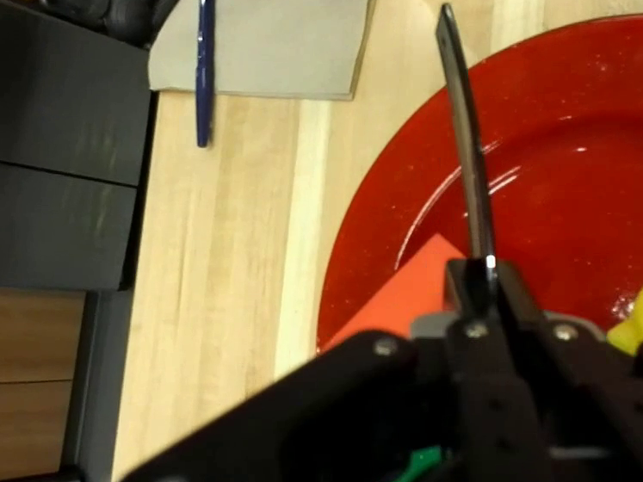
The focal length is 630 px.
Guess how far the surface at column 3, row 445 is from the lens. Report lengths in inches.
91.5 in
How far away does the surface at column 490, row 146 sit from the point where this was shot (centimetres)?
27.2 cm
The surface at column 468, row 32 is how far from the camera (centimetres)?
30.4 cm
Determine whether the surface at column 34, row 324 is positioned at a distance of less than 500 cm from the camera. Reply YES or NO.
YES
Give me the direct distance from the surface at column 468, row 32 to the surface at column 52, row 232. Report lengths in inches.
89.8 in
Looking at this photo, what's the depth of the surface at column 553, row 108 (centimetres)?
25.2 cm
